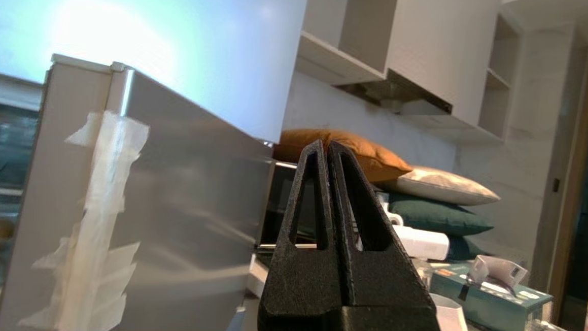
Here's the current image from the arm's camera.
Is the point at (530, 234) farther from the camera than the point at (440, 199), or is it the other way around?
point at (530, 234)
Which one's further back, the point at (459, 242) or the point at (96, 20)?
point at (459, 242)
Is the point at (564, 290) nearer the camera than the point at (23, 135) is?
no
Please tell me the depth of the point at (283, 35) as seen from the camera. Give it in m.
0.7
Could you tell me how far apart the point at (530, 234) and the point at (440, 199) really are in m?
1.1
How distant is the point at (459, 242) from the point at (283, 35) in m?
1.3
